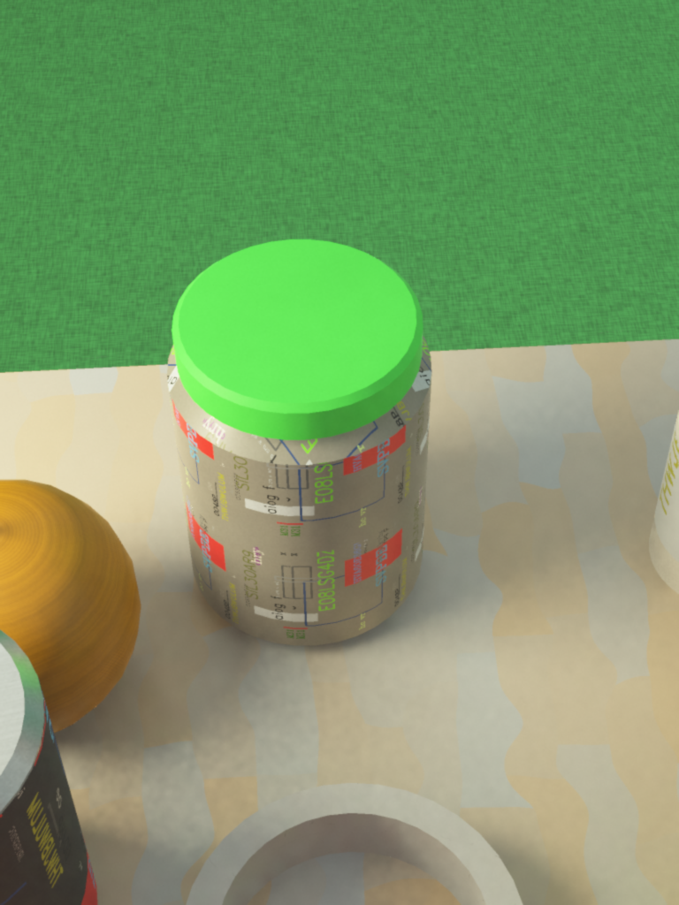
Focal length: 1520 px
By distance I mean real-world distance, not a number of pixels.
Judging from the image, how far is pixel (195, 513) from pixel (263, 256)?

83 millimeters

Judging from the image, how far is the jar at (301, 438) from pixel (136, 785)?

127 millimeters

Judging from the image, how far is pixel (242, 558) from pixel (105, 557)?

43 millimeters

Judging from the image, how far is pixel (545, 16) from pixel (359, 62)?

313 millimeters

